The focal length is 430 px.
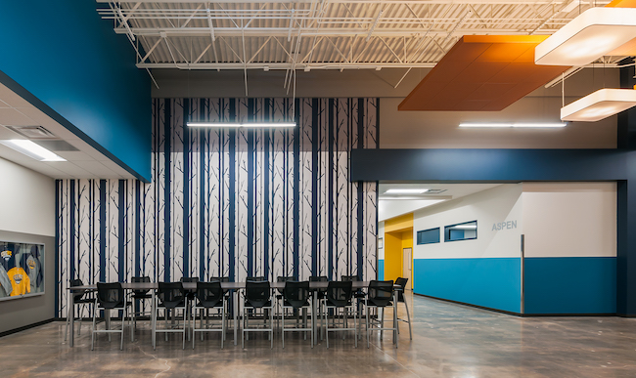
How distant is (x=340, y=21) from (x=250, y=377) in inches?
218

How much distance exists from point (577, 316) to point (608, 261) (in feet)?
4.25

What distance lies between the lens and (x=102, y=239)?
868cm

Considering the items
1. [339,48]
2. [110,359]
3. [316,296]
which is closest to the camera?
[110,359]

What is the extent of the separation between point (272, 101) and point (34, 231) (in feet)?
16.6

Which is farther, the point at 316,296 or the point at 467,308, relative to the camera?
the point at 467,308

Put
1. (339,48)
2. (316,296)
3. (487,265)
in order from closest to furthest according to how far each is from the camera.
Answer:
1. (316,296)
2. (339,48)
3. (487,265)

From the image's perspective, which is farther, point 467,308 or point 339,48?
point 467,308

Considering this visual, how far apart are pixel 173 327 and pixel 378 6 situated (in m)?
6.05

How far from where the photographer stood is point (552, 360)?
204 inches

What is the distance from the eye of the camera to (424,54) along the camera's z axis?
8.54 metres

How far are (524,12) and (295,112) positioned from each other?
14.8 feet

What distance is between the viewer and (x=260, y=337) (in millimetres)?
6602

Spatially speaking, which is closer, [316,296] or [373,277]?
[316,296]

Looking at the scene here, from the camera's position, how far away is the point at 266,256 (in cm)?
879

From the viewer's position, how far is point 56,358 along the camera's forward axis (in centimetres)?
529

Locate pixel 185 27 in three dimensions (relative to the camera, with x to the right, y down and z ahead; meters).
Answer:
(-2.13, -2.60, 6.99)

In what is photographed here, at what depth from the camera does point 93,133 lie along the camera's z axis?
577cm

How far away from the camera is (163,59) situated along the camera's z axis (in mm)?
8500

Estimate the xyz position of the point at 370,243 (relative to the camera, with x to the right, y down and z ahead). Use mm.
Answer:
(1070, 1120, 8891)

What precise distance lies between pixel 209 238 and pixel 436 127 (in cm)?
522

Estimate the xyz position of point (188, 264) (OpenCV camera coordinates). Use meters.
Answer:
(-2.60, 1.51, 8.73)

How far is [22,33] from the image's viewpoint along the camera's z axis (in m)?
4.03
